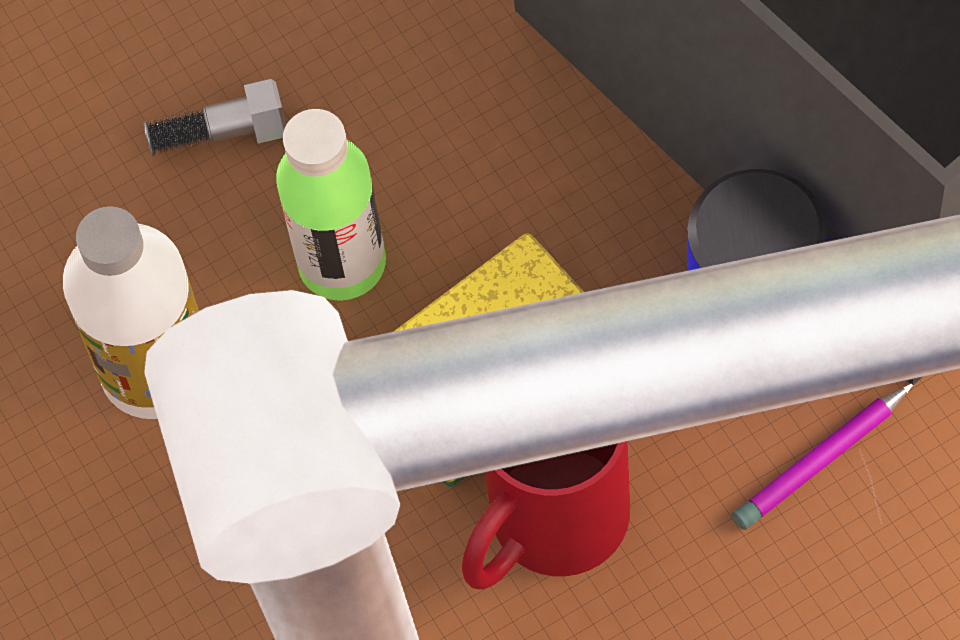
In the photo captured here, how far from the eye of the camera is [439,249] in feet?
5.424

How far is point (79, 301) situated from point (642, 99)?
0.317m

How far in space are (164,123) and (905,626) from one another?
464 millimetres

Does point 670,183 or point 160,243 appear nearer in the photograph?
point 160,243

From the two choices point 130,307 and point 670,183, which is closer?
point 130,307

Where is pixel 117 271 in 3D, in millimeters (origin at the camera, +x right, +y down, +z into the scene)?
(-170, -23, 1500)

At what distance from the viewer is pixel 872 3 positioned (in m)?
1.696

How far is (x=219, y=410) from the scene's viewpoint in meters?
0.884

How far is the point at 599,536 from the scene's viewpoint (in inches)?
60.68

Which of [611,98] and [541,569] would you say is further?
[611,98]

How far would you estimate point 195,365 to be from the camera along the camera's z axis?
35.12 inches

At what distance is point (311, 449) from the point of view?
877 mm

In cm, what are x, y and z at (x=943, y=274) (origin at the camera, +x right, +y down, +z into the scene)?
(13.5, -1.3, 93.1)

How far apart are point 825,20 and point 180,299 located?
15.43 inches

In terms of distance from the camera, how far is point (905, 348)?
93.0 centimetres

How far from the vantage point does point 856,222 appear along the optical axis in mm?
1519

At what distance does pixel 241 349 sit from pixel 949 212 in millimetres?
619

